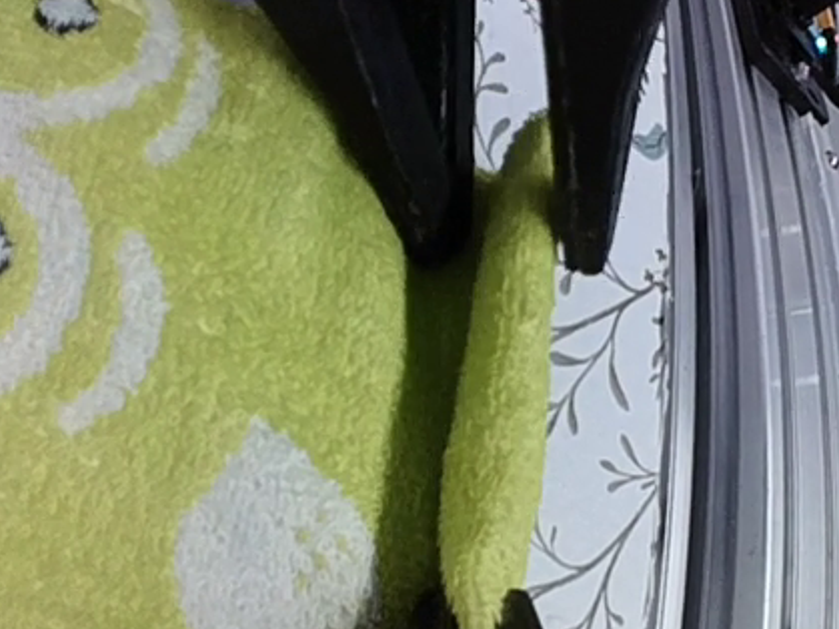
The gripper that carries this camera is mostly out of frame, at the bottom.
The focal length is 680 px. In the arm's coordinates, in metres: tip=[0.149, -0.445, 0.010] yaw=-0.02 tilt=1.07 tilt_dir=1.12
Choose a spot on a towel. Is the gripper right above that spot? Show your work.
Towel: at (173, 437)
Going straight down, the gripper lands at: (474, 618)
Gap right in the picture ~ -0.048 m
Gap up in the picture ~ 0.020 m
Picture right, in the arm's axes = (cos(yaw), sin(yaw)) = (cos(-0.02), sin(-0.02)) = (1.000, -0.020)
Picture up, in the arm's axes = (-sin(yaw), cos(yaw)) = (0.020, 1.000)
Move = gap right * picture right + gap up * picture up = -0.048 * (1.000, -0.020) + 0.020 * (0.020, 1.000) = (-0.048, 0.021) m
Goal = tip + move = (0.149, -0.445) + (-0.048, 0.021) = (0.101, -0.424) m
Length of the move = sqrt((-0.048)**2 + 0.021**2) = 0.052 m
Lined up (within 0.02 m)? 0.052 >= 0.02, so no
